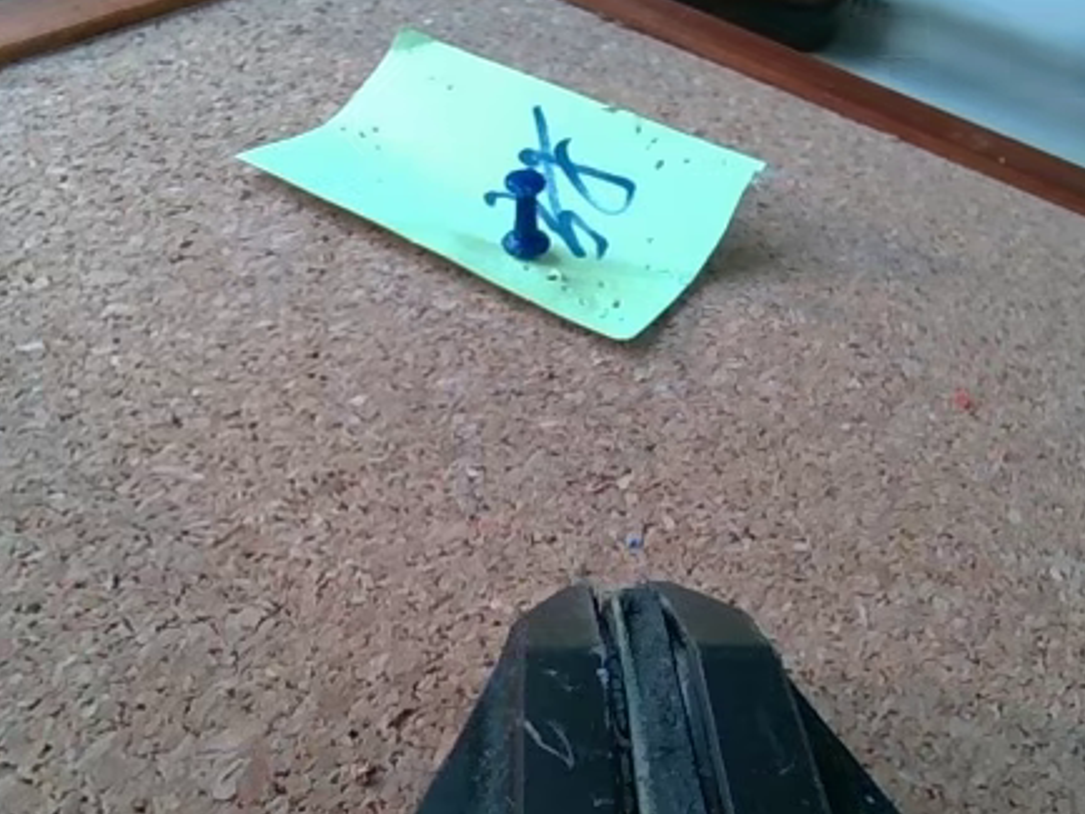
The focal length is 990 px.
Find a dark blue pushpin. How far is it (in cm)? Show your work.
Pixel: (524, 239)
Opposite edges: (526, 169), (526, 259)
Size in pixels = 259 − 169 = 90 px
Physical size ≈ 1.5 cm
Distance = focal length × physical size / size in pixels = 990 × 1.5 / 90 = 16.5 cm
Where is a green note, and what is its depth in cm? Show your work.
Pixel: (637, 201)
Opposite edges: (345, 104), (705, 258)
Size in pixels = √((705 − 345)² + (258 − 104)²) = 392 px
Physical size ≈ 7.4 cm
Distance = focal length × physical size / size in pixels = 990 × 7.4 / 392 = 18.7 cm
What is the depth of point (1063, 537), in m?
0.140
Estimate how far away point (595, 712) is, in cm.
7.2
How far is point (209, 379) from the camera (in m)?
0.131
